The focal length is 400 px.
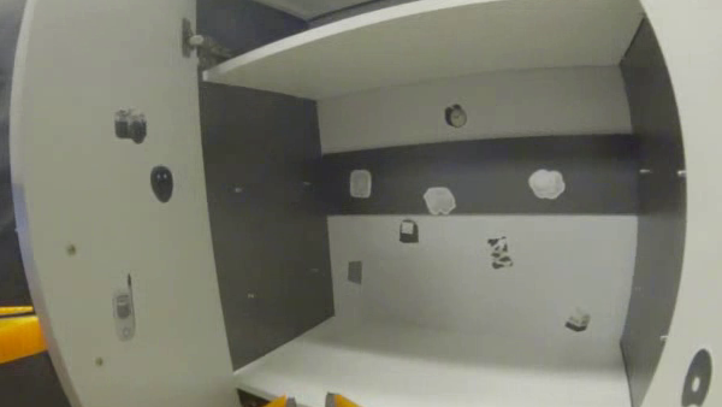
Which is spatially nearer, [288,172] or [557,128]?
[557,128]

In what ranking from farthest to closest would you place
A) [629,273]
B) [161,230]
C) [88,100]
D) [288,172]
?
[288,172], [629,273], [161,230], [88,100]

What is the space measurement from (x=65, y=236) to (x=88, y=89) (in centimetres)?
15.0

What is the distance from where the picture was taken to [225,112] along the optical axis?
487mm

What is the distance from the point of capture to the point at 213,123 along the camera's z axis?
466 mm

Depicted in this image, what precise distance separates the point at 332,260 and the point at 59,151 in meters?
0.522

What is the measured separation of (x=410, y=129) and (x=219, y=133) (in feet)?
0.955

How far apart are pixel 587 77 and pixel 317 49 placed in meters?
0.367

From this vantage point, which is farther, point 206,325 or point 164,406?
point 206,325

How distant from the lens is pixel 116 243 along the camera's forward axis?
296 millimetres

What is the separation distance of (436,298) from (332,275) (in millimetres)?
201

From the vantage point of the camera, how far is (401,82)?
57.7 cm

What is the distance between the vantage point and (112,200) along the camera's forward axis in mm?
297

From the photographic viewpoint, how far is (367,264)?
2.167 feet

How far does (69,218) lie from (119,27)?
22.8 centimetres

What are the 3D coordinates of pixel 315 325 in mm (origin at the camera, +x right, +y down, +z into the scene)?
(-75, 241, 640)

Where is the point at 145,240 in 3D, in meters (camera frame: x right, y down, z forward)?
(-0.210, 0.037, 0.334)

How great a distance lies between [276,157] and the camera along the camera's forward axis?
0.576 metres

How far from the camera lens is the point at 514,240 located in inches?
20.91

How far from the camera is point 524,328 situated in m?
0.525

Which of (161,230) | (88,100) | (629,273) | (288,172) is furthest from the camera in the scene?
(288,172)

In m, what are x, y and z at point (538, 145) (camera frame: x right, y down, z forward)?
(0.251, -0.097, 0.502)

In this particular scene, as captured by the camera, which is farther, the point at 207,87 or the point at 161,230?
the point at 207,87
